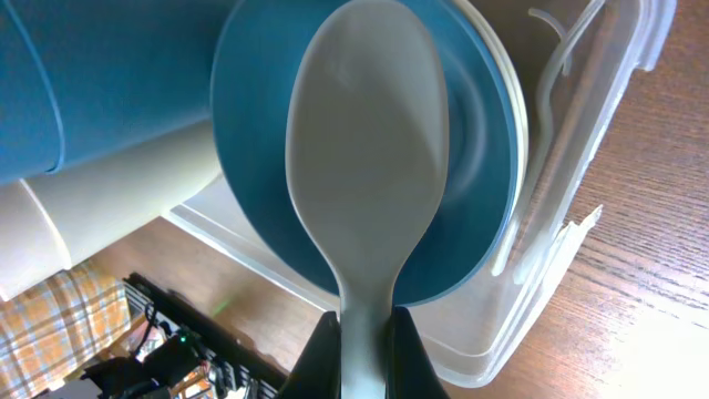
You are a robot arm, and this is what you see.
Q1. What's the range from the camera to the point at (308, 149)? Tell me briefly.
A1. About 3.8 inches.

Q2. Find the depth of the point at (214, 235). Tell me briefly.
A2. Around 10.2 inches.

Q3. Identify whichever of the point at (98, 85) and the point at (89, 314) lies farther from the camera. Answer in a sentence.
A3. The point at (89, 314) is the farther one.

